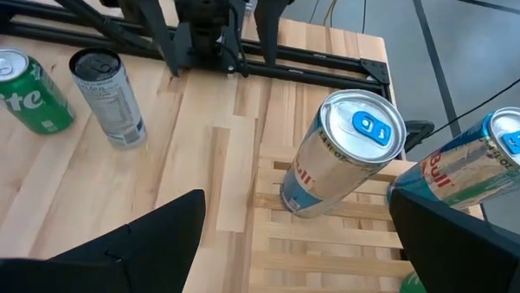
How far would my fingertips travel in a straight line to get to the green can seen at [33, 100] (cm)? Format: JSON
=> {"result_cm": 42.5}
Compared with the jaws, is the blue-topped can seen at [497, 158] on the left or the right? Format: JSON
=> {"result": "right"}
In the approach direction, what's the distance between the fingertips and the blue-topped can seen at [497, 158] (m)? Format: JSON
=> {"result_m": 0.073}
